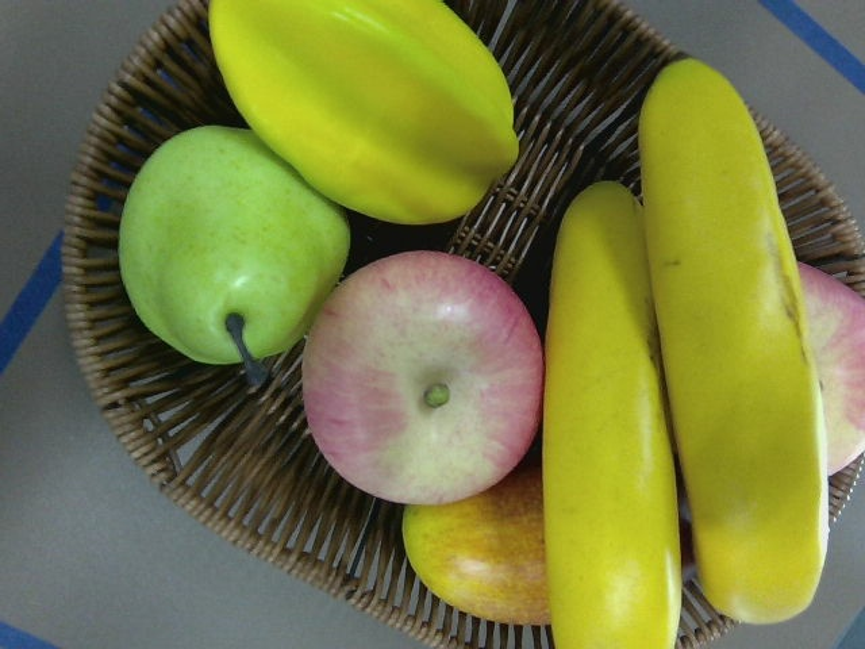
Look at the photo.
In real life, the banana located at column 744, row 388 is about 17.7 centimeters long.
